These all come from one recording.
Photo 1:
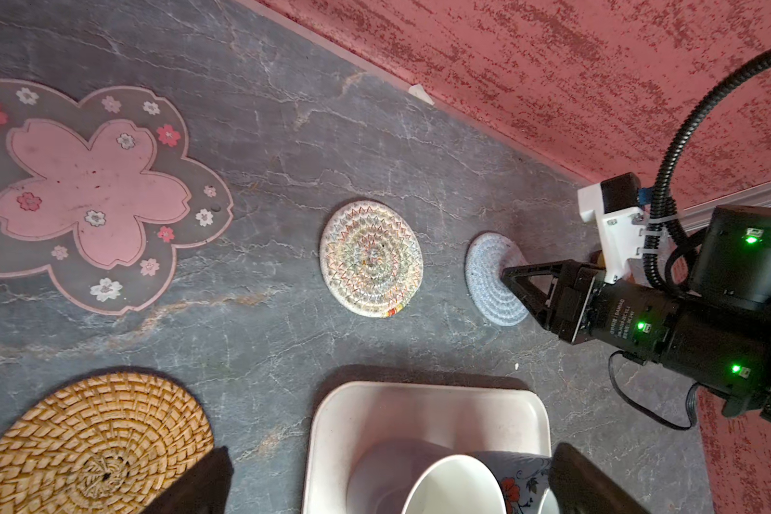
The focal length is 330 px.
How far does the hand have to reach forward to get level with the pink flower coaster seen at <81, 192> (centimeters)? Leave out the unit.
15.4
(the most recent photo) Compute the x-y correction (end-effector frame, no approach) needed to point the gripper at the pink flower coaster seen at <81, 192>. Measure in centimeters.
19.9 to the left / 4.0 up
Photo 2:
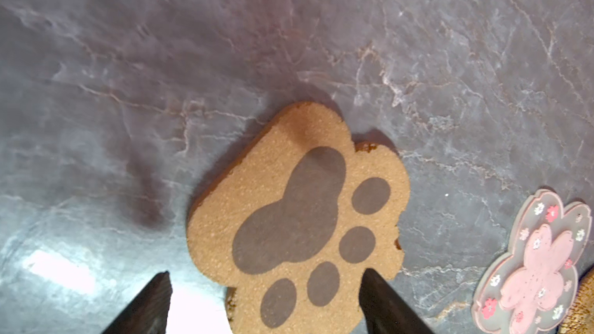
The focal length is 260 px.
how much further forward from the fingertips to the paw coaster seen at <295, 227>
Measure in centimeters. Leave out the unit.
3.4
